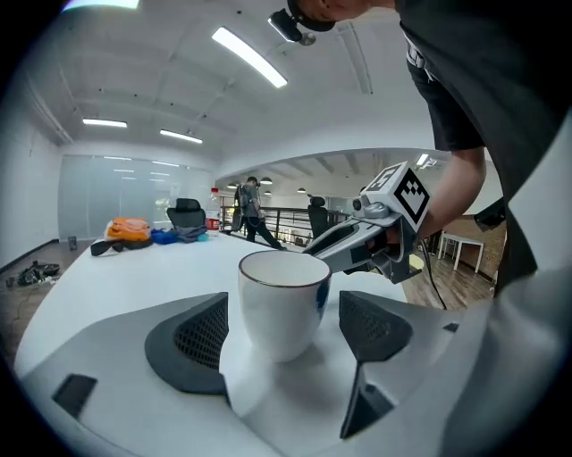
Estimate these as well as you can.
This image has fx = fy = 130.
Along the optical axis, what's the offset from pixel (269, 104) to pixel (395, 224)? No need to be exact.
around -9 feet
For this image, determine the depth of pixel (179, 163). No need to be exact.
around 12 feet
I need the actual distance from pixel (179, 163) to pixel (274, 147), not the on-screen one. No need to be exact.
around 11 feet
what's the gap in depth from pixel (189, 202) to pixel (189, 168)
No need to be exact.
around 8 feet
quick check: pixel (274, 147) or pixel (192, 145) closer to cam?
pixel (274, 147)
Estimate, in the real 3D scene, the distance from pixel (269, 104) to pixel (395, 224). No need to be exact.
around 14 feet
